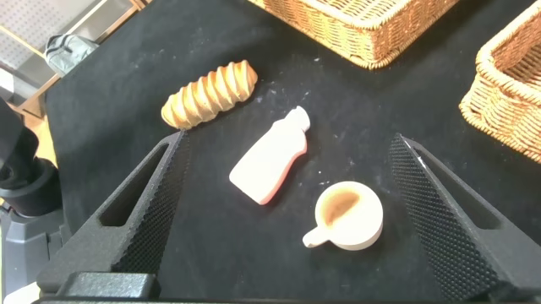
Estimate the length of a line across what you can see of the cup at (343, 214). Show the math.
Actual size ≈ 5.7 cm
Edge pixels: (314, 213), (383, 217)
Apparent size = √((383 - 314)² + (217 - 213)²) = 69 px
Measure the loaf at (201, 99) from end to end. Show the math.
Actual size ≈ 14.6 cm
Edge pixels: (164, 120), (255, 71)
Apparent size = √((255 - 164)² + (120 - 71)²) = 103 px
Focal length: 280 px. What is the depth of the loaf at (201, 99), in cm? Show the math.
Depth = focal length × actual size / apparent size = 280 × 14.6 / 103 = 39.7 cm
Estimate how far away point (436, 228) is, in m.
0.08
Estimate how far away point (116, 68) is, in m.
0.56
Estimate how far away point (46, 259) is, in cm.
43.1
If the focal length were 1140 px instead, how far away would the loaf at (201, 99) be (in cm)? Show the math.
Depth = focal length × actual size / apparent size = 1140 × 14.6 / 103 = 161.6 cm
